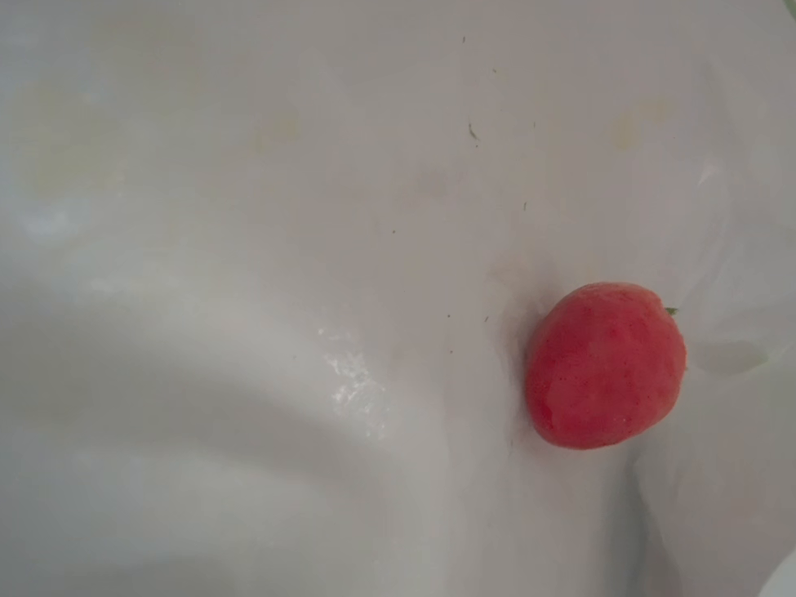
[request] How wide do my fingers need to spread to hold the strawberry? A rough figure will do.
[reply] Best guess: 59 millimeters.
[request] Tell me the distance between the camera and the strawberry. A rough figure will do.
[reply] The depth is 193 millimeters.
